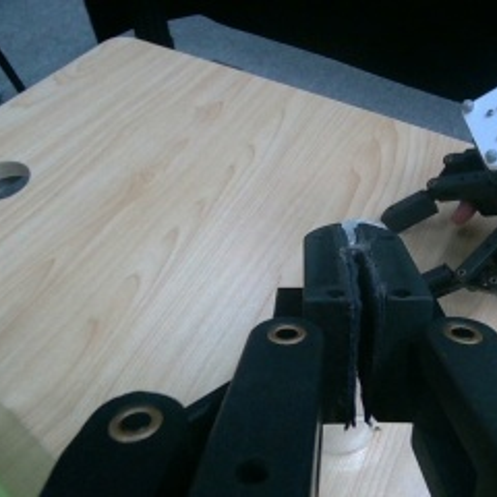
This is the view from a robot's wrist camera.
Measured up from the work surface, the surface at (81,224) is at 0.0 centimetres.
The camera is 27.5 centimetres above the work surface.
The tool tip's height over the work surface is 18.1 centimetres.
